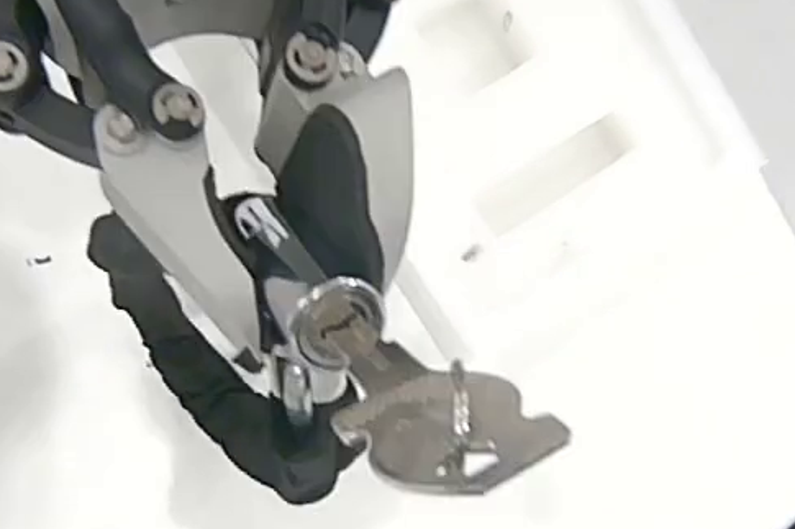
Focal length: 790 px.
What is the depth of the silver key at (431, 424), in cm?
12.2
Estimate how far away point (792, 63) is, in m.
1.148
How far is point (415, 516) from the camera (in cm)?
43.1
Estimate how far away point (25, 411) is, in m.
0.404
